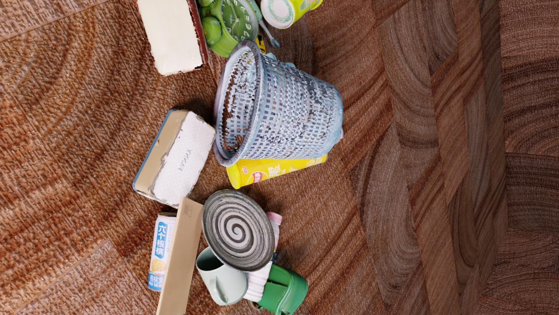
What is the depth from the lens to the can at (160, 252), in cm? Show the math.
Edges: (167, 212), (151, 290)
Real size parallel to the image plane ≈ 14.5 cm
Size in the image = √((167 - 151)² + (290 - 212)²) = 80 px
Focal length ≈ 400 px
Depth = focal length × real size / size in the image = 400 × 14.5 / 80 = 72.5 cm
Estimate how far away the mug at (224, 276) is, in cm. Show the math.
Edges: (196, 258), (245, 294)
Real size parallel to the image plane ≈ 12.2 cm
Size in the image = √((245 - 196)² + (294 - 258)²) = 61 px
Depth = focal length × real size / size in the image = 400 × 12.2 / 61 = 80.0 cm
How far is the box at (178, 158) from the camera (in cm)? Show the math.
Edges: (196, 114), (153, 200)
Real size parallel to the image plane ≈ 17.4 cm
Size in the image = √((196 - 153)² + (200 - 114)²) = 96 px
Depth = focal length × real size / size in the image = 400 × 17.4 / 96 = 72.5 cm
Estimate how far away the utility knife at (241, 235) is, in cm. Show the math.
Edges: (202, 228), (272, 228)
Real size parallel to the image plane ≈ 14.7 cm
Size in the image = 272 - 202 = 70 px
Depth = focal length × real size / size in the image = 400 × 14.7 / 70 = 84.0 cm
